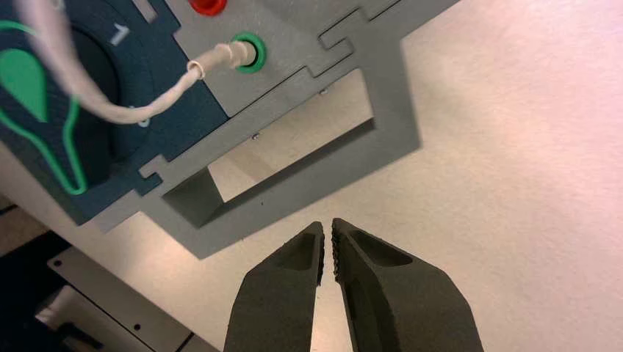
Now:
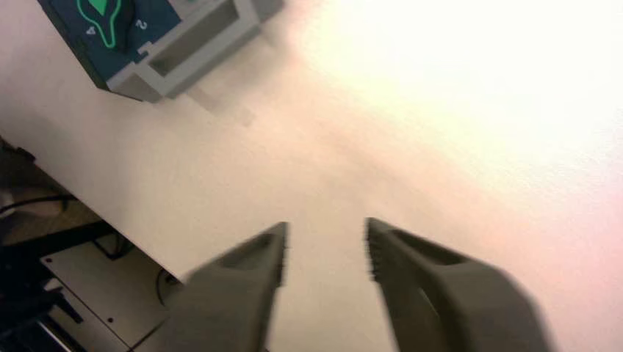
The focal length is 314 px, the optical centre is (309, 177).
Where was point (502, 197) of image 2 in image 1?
out of view
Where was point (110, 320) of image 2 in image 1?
[137, 326]
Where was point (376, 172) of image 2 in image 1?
[518, 251]
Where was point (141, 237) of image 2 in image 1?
[149, 290]
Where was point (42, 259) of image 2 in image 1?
[50, 263]
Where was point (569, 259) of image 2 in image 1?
out of view
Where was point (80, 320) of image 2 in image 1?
[99, 344]
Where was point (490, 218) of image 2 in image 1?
out of view
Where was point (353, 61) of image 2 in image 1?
[519, 42]
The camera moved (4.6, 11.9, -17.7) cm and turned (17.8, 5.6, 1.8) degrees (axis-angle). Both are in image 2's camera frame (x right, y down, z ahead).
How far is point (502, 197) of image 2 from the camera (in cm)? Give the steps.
In image 1: out of view, so can't triangulate
Depth by eye ≈ 36.7 cm
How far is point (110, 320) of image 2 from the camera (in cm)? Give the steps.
In image 1: (137, 326)
Lens distortion: small
With the camera's turn undone = (137, 326) rotated by (-17.8, -5.6, -1.8) degrees = (51, 499)
Disparity in y = 499 - 320 = 179 px
Pixels from centre = 499 - 177 = 322 px
Depth = (focal length · move down - pixels from centre · move ahead) / disparity = (314 · 11.9 - 322 · (-17.7)) / 179 = (3736.6 - (-5699.4)) / 179 = 9436 / 179 = 52.7 cm
